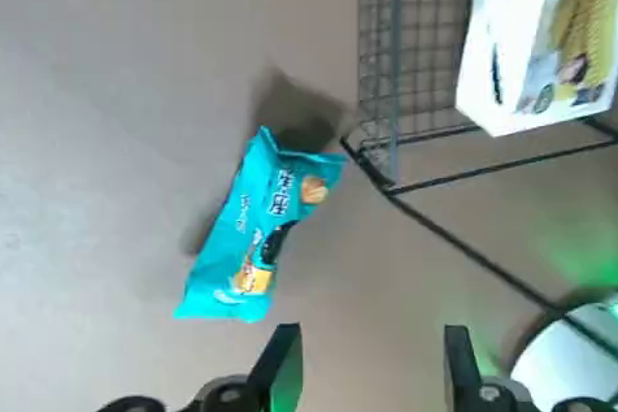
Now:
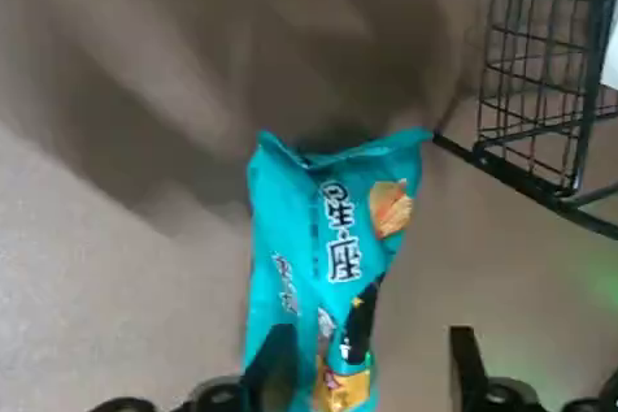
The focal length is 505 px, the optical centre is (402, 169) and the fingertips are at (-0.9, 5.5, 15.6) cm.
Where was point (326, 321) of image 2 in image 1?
[258, 235]
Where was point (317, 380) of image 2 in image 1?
[241, 269]
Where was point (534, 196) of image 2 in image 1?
[378, 186]
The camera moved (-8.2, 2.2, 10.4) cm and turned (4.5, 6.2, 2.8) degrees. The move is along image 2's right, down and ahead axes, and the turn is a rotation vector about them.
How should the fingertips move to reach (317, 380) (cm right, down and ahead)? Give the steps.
Match in image 1: (241, 269)
Lens distortion: small
Without the rotation = (241, 269) rotated by (-4.5, -6.2, -2.8) degrees = (181, 326)
Disparity in x = 181 − 317 = -136 px
Pixels from centre = 181 − 402 = -221 px
Depth = (focal length × move right − pixels from centre × move ahead) ÷ disparity = (505 × (-8.2) − (-221) × 10.4) ÷ (-136) = (-4141 − (-2298.4)) ÷ (-136) = -1842.6 ÷ (-136) = 13.5 cm
Right of the camera = (x − centre x) × depth ÷ focal length = (317 − 402) × 13.5 ÷ 505 = -2.3 cm
Down from the camera = (y − centre y) × depth ÷ focal length = (380 − 169) × 13.5 ÷ 505 = 5.6 cm
Offset = (right, down, depth) − fingertips = (-2.3, 5.6, 13.5) − (-0.9, 5.5, 15.6) = (-1.4, 0.1, -2.1) cm
Would closing now pinch that exact spot? yes
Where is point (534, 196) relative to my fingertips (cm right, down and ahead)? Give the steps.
Match in image 1: (378, 186)
Lens distortion: small
Without the rotation = (378, 186) rotated by (-4.5, -6.2, -2.8) degrees = (324, 229)
Disparity in x = 324 − 534 = -210 px
Pixels from centre = 324 − 402 = -78 px
Depth = (focal length × move right − pixels from centre × move ahead) ÷ disparity = (505 × (-8.2) − (-78) × 10.4) ÷ (-210) = (-4141 − (-811.2)) ÷ (-210) = -3329.8 ÷ (-210) = 15.9 cm
Right of the camera = (x − centre x) × depth ÷ focal length = (534 − 402) × 15.9 ÷ 505 = 4.2 cm
Down from the camera = (y − centre y) × depth ÷ focal length = (196 − 169) × 15.9 ÷ 505 = 0.9 cm
Offset = (right, down, depth) − fingertips = (4.2, 0.9, 15.9) − (-0.9, 5.5, 15.6) = (5.1, -4.6, 0.3) cm
Would closing now pinch that exact spot? no
